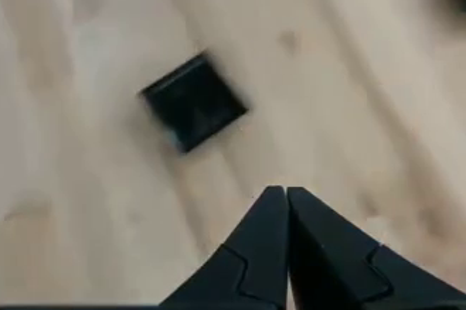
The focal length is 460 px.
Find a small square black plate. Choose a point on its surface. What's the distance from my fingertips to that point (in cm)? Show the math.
Where the fingertips would meet: pixel (296, 212), depth ≈ 10.9 cm
Small square black plate: pixel (194, 105), depth ≈ 35.3 cm
Forward = object depth − fingertip depth = 35.3 − 10.9 = 24.4 cm
Right of the fingertips ≈ -5.4 cm
Down from the fingertips ≈ -4.0 cm
Total distance = √(forward² + right² + down²) = √(24.4² + (-5.4)² + (-4.0)²) = 25.3 cm
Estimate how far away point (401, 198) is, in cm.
33.5
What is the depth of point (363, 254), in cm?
7.2
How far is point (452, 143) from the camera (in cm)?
34.8
